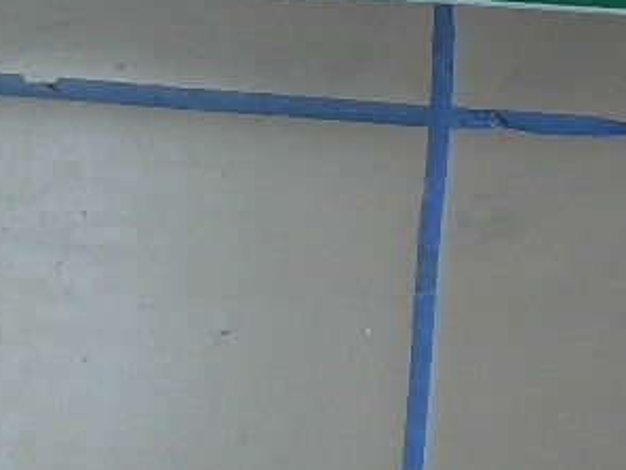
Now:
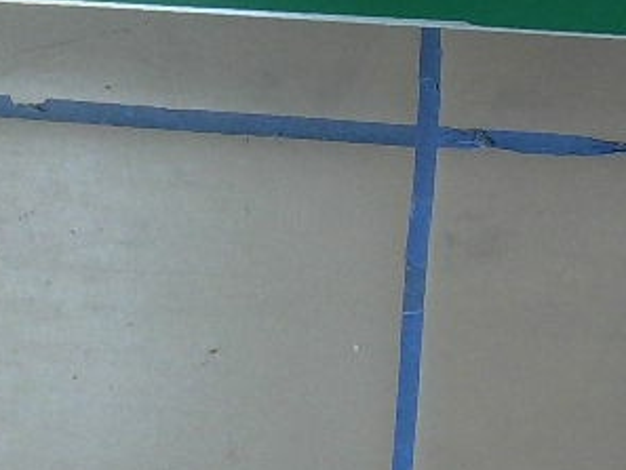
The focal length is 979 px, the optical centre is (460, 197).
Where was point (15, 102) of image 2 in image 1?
[28, 81]
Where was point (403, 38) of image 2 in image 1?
[416, 18]
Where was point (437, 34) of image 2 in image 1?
[449, 13]
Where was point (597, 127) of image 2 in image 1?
[610, 108]
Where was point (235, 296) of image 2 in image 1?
[246, 277]
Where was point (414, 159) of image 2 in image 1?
[427, 139]
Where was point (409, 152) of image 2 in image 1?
[423, 133]
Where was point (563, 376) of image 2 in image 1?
[576, 359]
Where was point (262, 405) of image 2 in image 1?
[273, 388]
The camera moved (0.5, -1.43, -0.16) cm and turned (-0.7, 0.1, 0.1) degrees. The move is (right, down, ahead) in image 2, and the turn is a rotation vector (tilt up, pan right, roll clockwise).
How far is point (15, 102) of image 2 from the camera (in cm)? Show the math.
In image 1: (28, 81)
Lens distortion: small
Corrected for the turn = (28, 81) rotated by (0.7, -0.1, -0.1) degrees = (25, 70)
Shift in y = 70 − 102 = -32 px
Pixels from centre = 70 − 197 = -127 px
Depth = (focal length × move down − pixels from centre × move ahead) ÷ shift = (979 × (-1.43) − (-127) × (-0.16)) ÷ (-32) = (-1399.97 − 20.32) ÷ (-32) = -1420.29 ÷ (-32) = 44.4 cm
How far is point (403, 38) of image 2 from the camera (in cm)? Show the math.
In image 1: (416, 18)
Lens distortion: small
Corrected for the turn = (416, 18) rotated by (0.7, -0.1, -0.1) degrees = (414, 6)
Shift in y = 6 − 38 = -32 px
Pixels from centre = 6 − 197 = -191 px
Depth = (focal length × move down − pixels from centre × move ahead) ÷ shift = (979 × (-1.43) − (-191) × (-0.16)) ÷ (-32) = (-1399.97 − 30.56) ÷ (-32) = -1430.53 ÷ (-32) = 44.7 cm
